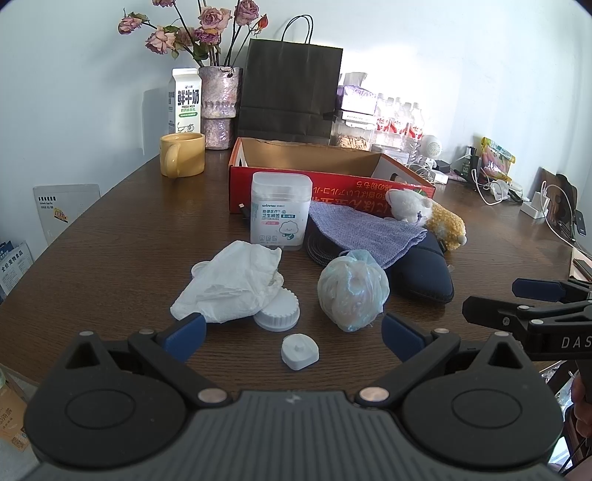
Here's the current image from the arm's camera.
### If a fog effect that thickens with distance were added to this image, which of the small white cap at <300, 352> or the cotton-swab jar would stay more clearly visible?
The small white cap.

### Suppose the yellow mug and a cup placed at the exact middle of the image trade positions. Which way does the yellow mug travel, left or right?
Right.

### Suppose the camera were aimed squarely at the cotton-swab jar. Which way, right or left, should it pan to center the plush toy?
Right.

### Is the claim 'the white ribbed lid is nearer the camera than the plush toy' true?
Yes.

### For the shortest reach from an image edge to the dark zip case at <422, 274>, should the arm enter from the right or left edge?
Right.

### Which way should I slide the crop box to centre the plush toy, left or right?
Right.

